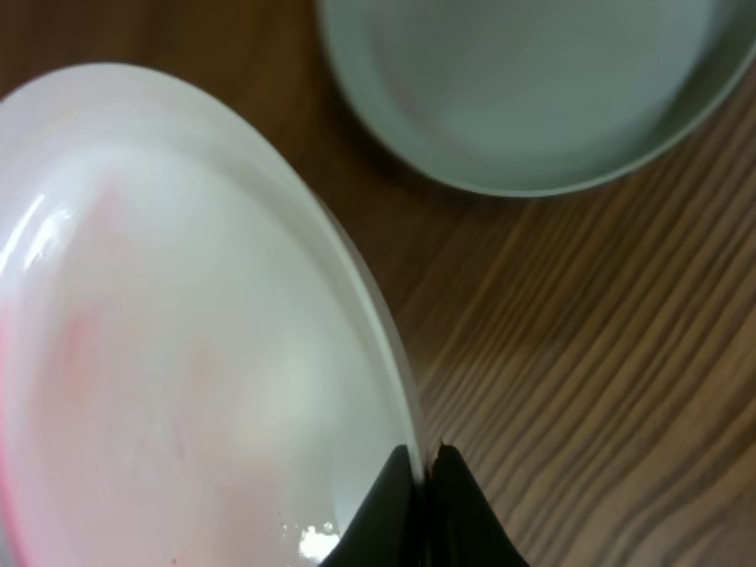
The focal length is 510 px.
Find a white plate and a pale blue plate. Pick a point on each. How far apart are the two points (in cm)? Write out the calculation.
White plate: pixel (163, 315), depth ≈ 13.1 cm
Pale blue plate: pixel (558, 79), depth ≈ 22.8 cm
Gap in the image plane ≈ 16.1 cm
Depth gap = 22.8 - 13.1 = 9.7 cm
Distance = √(gap in the image plane² + depth gap²) = √(16.1² + 9.7²) = 18.8 cm
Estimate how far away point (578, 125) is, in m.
0.227
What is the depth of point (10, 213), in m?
0.143
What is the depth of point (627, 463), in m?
0.233
